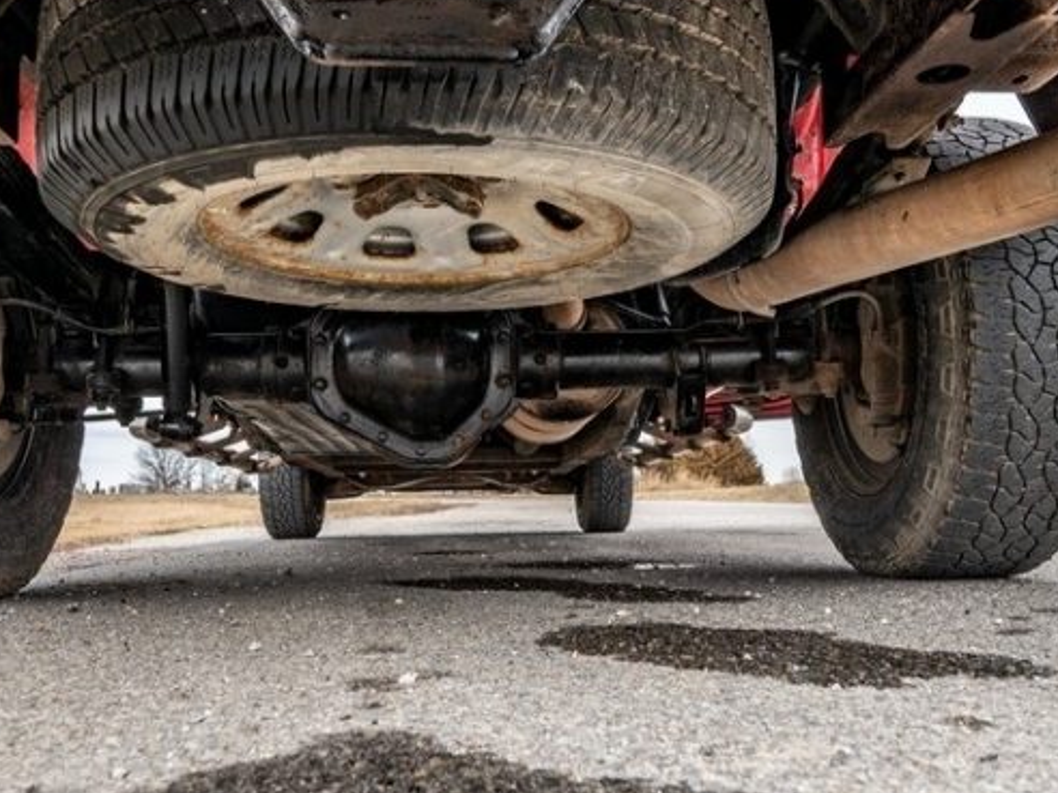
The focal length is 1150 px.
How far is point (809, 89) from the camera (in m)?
1.490
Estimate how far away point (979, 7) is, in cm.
123.1
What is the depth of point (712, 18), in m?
1.145
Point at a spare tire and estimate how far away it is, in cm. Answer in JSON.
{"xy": [407, 140], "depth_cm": 110.7}
